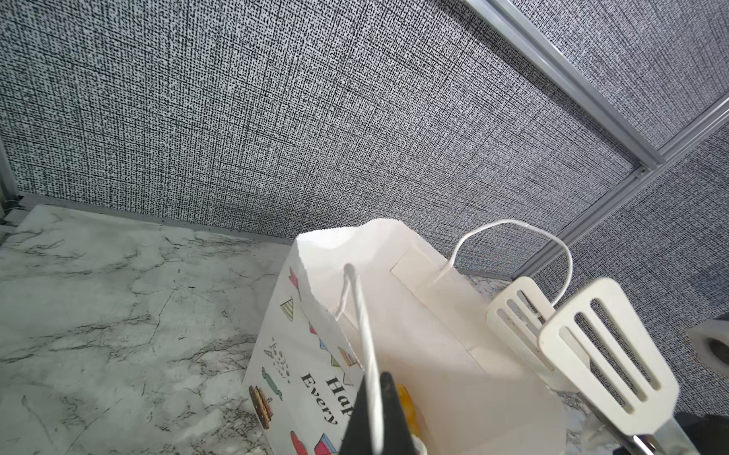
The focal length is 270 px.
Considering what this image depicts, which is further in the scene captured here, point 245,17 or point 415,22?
point 415,22

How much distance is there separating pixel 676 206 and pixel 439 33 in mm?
668

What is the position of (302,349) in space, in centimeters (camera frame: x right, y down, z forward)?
(-4.7, 8.7, 20.4)

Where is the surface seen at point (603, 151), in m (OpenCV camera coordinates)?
(0.536, -0.159, 0.595)

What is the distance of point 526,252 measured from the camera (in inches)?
30.63

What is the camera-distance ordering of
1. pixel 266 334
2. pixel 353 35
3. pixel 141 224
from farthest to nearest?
pixel 141 224 → pixel 353 35 → pixel 266 334

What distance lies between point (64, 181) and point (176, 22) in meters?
0.28

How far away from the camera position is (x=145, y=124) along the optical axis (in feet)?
1.25

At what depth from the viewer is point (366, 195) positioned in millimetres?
538

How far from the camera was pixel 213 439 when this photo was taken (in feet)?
0.97

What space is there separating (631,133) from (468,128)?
0.34 meters

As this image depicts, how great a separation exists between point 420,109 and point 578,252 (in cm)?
62.4

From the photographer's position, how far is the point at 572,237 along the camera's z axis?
73.9 cm

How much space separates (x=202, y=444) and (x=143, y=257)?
0.25 metres

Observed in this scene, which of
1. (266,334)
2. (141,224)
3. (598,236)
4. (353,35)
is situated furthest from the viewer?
(598,236)

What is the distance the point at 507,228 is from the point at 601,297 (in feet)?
1.96

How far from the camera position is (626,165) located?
63.8 cm

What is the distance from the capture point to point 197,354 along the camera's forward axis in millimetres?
342

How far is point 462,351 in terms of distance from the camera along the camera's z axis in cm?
23.6

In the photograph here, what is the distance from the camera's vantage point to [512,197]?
0.64 metres

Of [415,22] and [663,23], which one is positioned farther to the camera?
[663,23]

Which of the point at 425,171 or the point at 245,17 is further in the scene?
the point at 425,171

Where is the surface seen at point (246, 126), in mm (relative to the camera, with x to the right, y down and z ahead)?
(-178, -142, 411)
